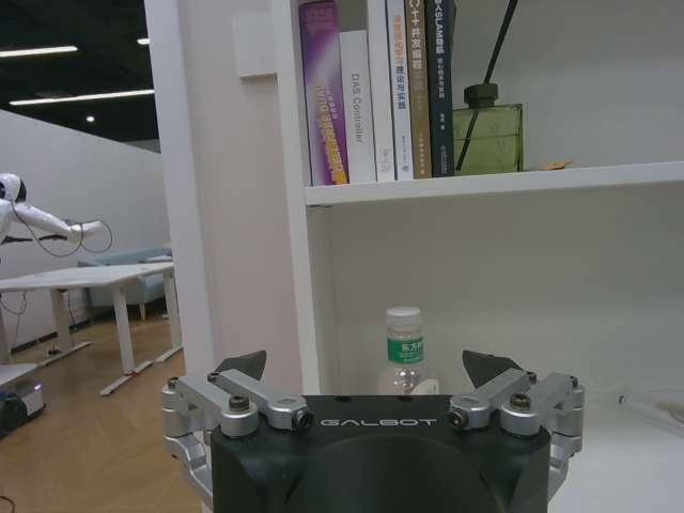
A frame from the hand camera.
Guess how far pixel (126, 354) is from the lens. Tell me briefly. Approximately 9.5 feet.
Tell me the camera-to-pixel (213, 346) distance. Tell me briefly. Close to 2.3 feet.
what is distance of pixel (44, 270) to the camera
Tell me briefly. It's about 12.6 feet away.
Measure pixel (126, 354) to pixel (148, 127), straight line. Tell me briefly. I'd say 14.8 feet.
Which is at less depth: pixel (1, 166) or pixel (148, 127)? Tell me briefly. Looks like pixel (1, 166).
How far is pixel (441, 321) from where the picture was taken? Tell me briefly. Close to 2.2 feet.
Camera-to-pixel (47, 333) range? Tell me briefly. 12.8 feet.
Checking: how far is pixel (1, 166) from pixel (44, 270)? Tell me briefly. Straight line: 3.2 feet.
